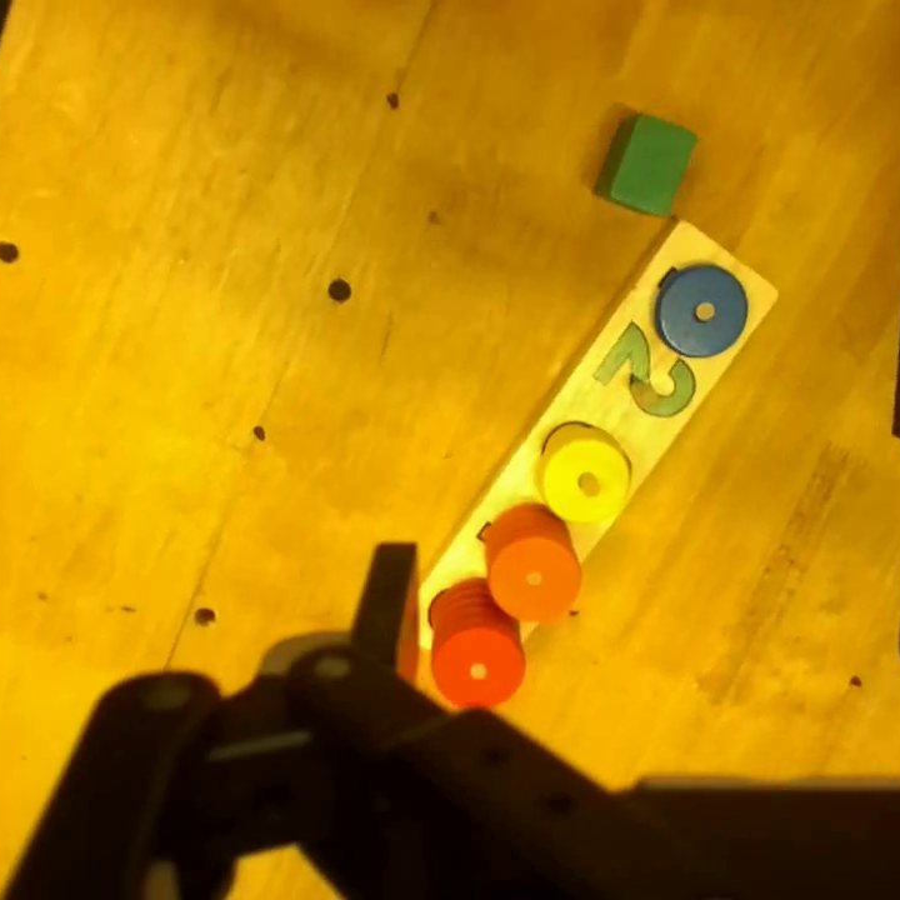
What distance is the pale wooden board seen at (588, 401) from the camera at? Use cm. About 39 centimeters from the camera.
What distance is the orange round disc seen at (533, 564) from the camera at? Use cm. About 36 centimeters from the camera.
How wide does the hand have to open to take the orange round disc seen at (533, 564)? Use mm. 36 millimeters, roughly.
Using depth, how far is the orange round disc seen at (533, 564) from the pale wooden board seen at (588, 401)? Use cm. Estimated: 7 centimeters.
